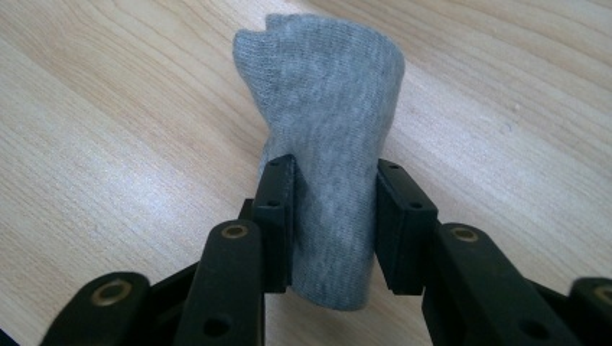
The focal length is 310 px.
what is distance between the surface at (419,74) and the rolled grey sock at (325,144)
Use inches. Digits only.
2.6
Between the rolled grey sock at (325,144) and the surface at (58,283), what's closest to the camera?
rolled grey sock at (325,144)
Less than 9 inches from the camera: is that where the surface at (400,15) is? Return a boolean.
True
